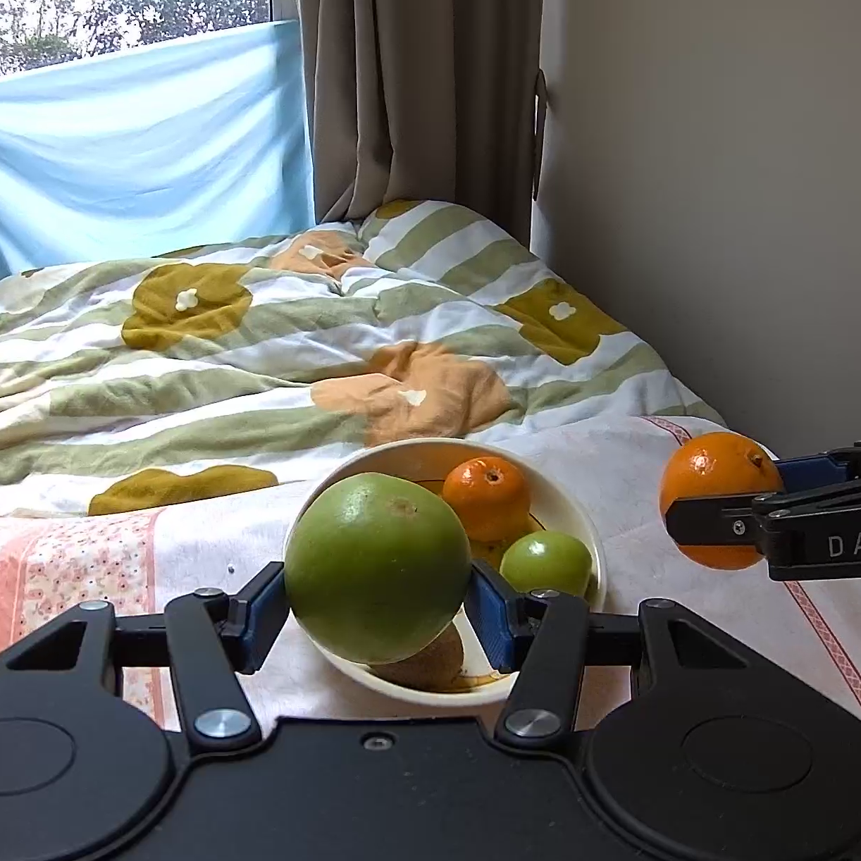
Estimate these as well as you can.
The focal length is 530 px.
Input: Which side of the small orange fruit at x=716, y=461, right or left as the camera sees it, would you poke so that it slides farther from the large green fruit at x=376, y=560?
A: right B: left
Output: B
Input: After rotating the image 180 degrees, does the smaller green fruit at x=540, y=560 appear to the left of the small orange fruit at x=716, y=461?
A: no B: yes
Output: A
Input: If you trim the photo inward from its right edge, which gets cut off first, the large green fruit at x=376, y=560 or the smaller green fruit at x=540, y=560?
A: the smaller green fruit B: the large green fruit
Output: A
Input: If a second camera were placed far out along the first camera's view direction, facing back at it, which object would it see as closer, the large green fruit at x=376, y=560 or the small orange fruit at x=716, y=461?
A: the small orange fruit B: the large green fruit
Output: A
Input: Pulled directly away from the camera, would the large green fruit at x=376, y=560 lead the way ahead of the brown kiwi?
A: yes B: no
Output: B
